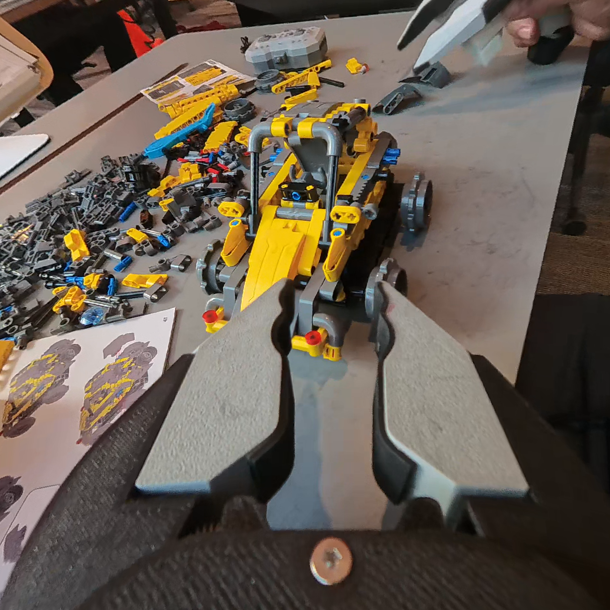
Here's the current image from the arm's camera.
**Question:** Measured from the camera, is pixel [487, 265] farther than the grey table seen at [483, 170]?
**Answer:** No

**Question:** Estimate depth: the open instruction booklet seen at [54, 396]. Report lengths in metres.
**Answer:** 0.236

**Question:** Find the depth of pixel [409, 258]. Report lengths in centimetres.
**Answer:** 23.1

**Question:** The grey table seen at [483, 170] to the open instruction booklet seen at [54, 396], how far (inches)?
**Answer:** 13.5

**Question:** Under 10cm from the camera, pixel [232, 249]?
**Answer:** No

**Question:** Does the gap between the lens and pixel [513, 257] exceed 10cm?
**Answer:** Yes

